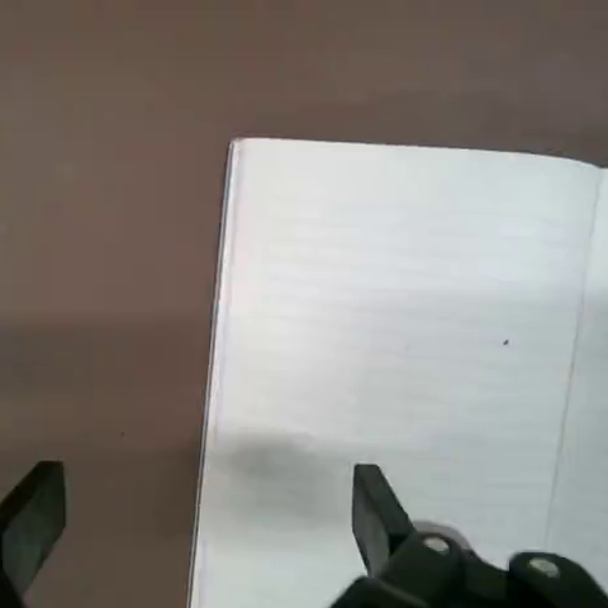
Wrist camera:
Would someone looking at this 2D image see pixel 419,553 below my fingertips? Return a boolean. True
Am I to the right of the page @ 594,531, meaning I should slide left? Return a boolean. False
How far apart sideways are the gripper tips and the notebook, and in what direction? Right 8.6 cm
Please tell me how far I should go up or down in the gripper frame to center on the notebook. Up 4.6 cm
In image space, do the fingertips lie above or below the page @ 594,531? Above
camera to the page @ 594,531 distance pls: 20.4 cm
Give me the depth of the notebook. 20.2 cm
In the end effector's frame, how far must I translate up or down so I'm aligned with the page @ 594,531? Down 4.8 cm
